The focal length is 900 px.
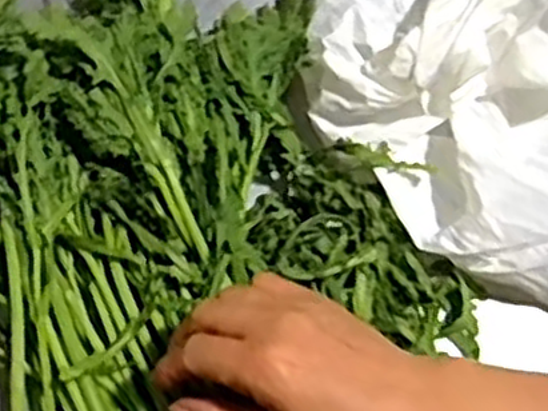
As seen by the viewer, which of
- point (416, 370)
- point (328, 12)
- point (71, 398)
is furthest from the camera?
point (328, 12)

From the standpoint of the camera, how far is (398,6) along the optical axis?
0.55 m

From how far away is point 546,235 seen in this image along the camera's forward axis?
0.50 meters

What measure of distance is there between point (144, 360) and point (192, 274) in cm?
5.2

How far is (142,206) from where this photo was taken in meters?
0.50

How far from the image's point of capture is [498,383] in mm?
421

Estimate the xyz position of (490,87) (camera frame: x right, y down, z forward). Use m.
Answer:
(0.123, -0.068, 0.522)

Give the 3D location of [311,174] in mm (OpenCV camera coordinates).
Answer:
(22, -19, 535)

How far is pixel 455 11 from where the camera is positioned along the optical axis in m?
0.50

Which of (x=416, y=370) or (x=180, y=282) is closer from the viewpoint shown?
(x=416, y=370)

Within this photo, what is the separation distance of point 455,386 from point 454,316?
0.369 feet

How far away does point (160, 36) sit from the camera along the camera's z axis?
20.45 inches

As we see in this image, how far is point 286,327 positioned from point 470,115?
0.629 feet

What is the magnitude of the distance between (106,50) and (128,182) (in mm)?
76

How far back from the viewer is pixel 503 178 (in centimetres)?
50.7

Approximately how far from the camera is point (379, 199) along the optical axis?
523 millimetres

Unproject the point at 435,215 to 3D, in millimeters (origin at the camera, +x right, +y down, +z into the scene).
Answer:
(93, 5, 528)

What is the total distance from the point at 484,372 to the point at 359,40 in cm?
20.3

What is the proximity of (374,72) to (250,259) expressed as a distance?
128 mm

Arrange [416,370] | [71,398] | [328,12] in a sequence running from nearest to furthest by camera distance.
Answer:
[416,370] → [71,398] → [328,12]

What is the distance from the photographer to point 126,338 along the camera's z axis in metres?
0.48

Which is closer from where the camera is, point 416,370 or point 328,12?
point 416,370
